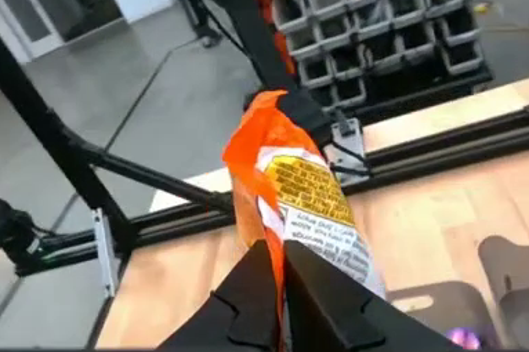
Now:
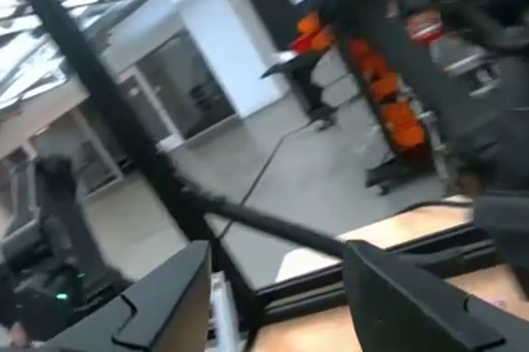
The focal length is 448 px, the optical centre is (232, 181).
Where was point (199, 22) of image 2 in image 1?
out of view
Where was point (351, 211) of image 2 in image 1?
[227, 133]
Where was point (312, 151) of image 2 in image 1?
[197, 69]
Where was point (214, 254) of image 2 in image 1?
[96, 194]
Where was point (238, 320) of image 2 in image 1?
[113, 245]
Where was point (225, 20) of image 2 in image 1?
out of view
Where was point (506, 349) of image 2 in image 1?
on the gripper
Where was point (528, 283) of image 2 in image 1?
hidden
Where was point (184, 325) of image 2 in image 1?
on the gripper
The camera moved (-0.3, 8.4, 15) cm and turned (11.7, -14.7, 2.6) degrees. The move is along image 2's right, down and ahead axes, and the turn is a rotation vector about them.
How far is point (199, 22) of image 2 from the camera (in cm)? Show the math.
In image 1: out of view, so can't triangulate
Depth ≈ 540.1 cm
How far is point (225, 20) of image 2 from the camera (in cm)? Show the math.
In image 1: out of view, so can't triangulate
Depth ≈ 537.0 cm
